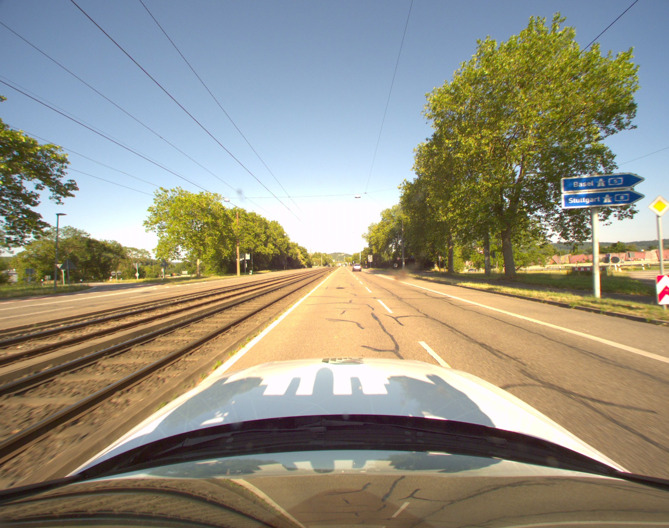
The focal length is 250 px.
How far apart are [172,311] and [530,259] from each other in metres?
87.3

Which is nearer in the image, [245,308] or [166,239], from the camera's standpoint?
[245,308]

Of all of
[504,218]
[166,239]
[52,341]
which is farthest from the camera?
[166,239]

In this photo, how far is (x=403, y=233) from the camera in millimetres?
53455

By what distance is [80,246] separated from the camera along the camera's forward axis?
7335 cm

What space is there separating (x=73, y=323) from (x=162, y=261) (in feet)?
102

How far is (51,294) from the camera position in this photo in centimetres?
1953

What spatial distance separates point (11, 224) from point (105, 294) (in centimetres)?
888

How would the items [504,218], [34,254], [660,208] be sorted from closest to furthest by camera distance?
[660,208]
[504,218]
[34,254]

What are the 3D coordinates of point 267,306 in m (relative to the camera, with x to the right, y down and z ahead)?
(-2.83, 1.72, 9.82)

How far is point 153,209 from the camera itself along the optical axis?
129 feet

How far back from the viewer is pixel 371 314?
7.54 metres

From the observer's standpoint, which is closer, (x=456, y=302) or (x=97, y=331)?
(x=97, y=331)

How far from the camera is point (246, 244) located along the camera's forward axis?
62.2m

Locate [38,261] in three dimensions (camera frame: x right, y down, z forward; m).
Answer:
(-74.08, -0.18, 61.66)

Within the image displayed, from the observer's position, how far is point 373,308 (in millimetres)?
8596

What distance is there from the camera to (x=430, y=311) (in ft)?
26.1

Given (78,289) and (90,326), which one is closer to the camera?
(90,326)

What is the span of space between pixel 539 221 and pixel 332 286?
60.3ft

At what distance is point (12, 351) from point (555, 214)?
26.5 meters

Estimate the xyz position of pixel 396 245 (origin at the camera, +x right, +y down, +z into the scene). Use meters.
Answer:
(14.98, -4.53, 65.70)

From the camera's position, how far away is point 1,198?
17.2m

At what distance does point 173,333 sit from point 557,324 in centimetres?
959
